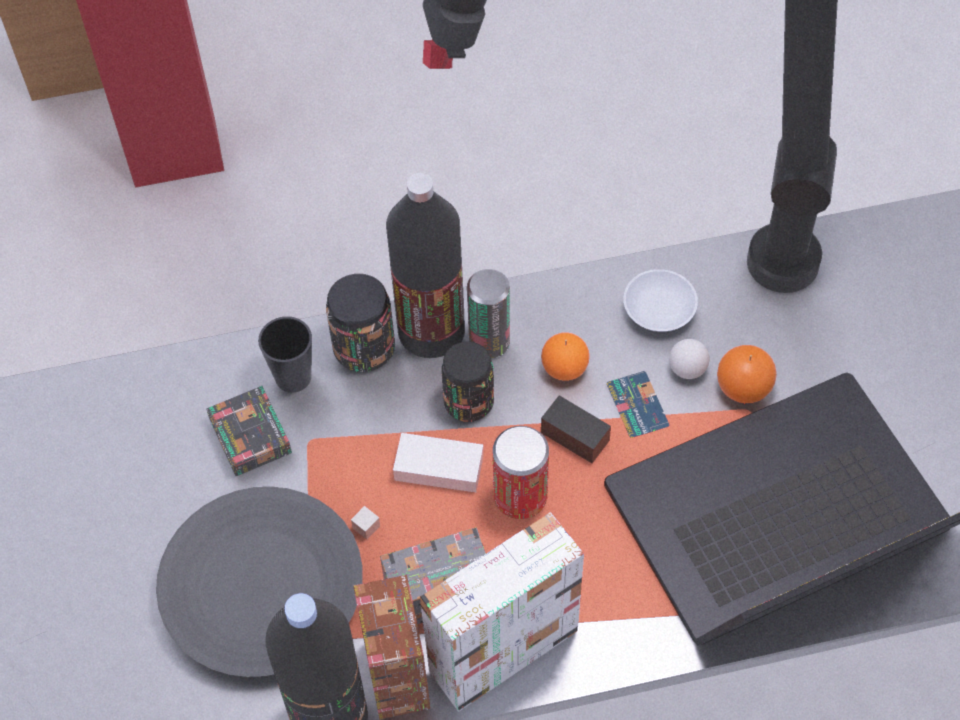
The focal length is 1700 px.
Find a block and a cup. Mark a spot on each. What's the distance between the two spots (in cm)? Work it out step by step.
Block: at (575, 429), depth ≈ 207.8 cm
Cup: at (288, 352), depth ≈ 216.2 cm
Offset across the image ≈ 37.3 cm
Depth offset = 216.2 − 207.8 = 8.4 cm
Straight-line distance = √(offset across the image² + depth offset²) = √(37.3² + 8.4²) = 38.2 cm
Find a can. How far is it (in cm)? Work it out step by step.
Position in the image: (489, 311)
Edge pixels: (468, 314), (509, 314)
Apparent size = 509 − 468 = 41 px
Actual size ≈ 5.1 cm
Depth = focal length × actual size / apparent size = 1700 × 5.1 / 41 = 211.5 cm
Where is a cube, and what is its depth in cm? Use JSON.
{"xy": [434, 55], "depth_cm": 202.1}
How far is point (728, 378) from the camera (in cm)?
209.7
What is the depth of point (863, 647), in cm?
286.9
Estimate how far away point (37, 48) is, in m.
3.403
